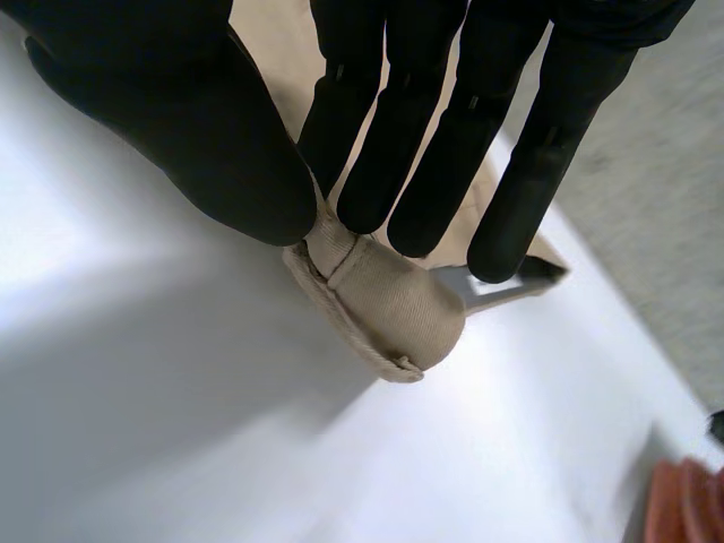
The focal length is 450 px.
Query: How far into the scene is pixel <578, 248>, counting from the camera in centimetres? No need to be exact. Spell it out.
Result: Fifty-seven centimetres.
Query: Give an estimate of the distance between pixel <578, 248> and pixel <20, 135>. [centimetres] No need to be exact. Spell it out.
Result: Fifty-eight centimetres.
Query: farther from camera: pixel <631, 189> or pixel <285, 480>?
Result: Pixel <631, 189>.
Query: Estimate the true distance between pixel <217, 520> and pixel <74, 483>. [centimetres] No need to be exact. Spell it out.
Result: Five centimetres.
Query: What's the length of the vector from pixel <723, 238> to pixel <285, 480> in centimetres? No need to be exact. Spell it out.
Result: Fifty-seven centimetres.
